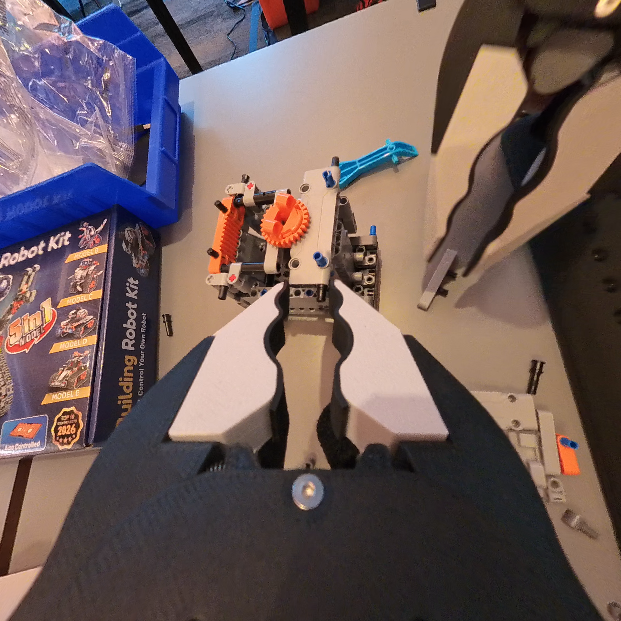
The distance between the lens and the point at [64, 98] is 11 in.
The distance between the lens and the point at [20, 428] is 9 in.
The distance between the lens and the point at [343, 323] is 4 in.
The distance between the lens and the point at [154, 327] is 11 in.
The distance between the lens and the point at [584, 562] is 6 in.
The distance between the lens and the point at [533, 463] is 7 in.
